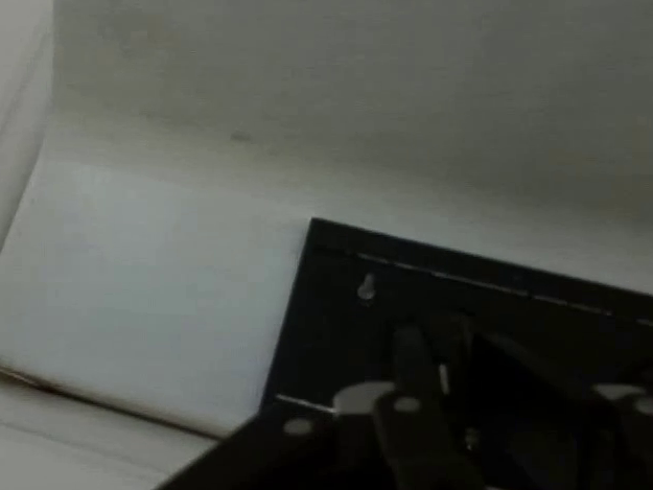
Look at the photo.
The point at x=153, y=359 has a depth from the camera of 18.5 cm.
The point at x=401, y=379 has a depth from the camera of 14.2 cm.
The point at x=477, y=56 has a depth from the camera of 15.2 cm.
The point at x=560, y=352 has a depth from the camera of 16.8 cm.
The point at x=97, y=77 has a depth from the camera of 18.7 cm.
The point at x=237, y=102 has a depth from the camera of 17.9 cm.
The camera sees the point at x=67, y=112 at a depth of 19.8 cm.
